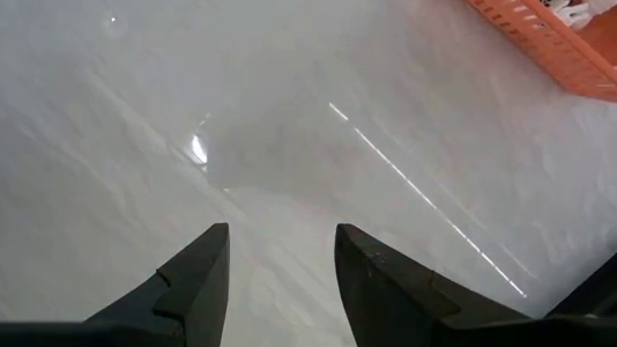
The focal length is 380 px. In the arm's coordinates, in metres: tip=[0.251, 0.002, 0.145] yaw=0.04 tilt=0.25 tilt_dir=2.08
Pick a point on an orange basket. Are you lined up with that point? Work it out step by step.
Orange basket: pixel (582, 56)
Spot straight below the gripper: (297, 178)
Gap right in the picture ≈ 0.145 m
Gap up in the picture ≈ 0.070 m
Picture right, in the arm's axes = (cos(yaw), sin(yaw)) = (cos(0.04), sin(0.04)) = (0.999, 0.040)
Picture up, in the arm's axes = (-sin(yaw), cos(yaw)) = (-0.040, 0.999)
Move = gap right * picture right + gap up * picture up = 0.145 * (0.999, 0.040) + 0.070 * (-0.040, 0.999) = (0.142, 0.076) m
Target = tip + move = (0.251, 0.002) + (0.142, 0.076) = (0.393, 0.078) m
Length of the move = sqrt(0.142^2 + 0.076^2) = 0.161 m
Lined up (within 0.02 m)? 0.161 >= 0.02, so no
